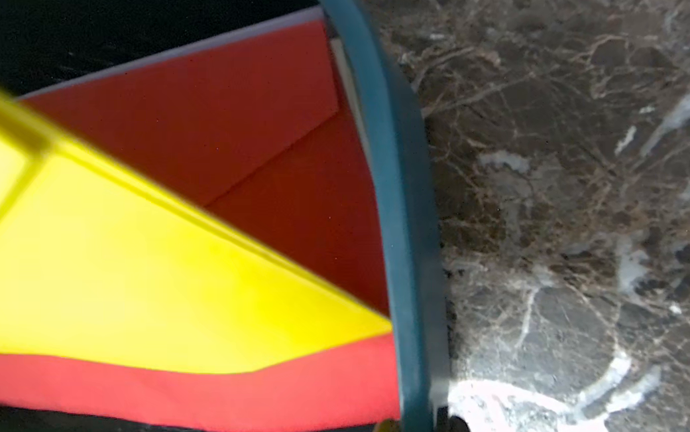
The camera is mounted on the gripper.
- Tell me the distance between the point at (573, 2) and the point at (538, 237). Report lengths in cm.
- 6.7 cm.
- The point at (538, 237) — depth (cm)?
- 13.3 cm.
- Camera distance of the point at (256, 410) (cm)?
- 14.5 cm.
- What distance separates the point at (573, 310) from the camera (cm)?
- 13.2 cm.
- Give the depth of the point at (661, 358) relative to the camera. Report lengths in cm.
- 12.2 cm.
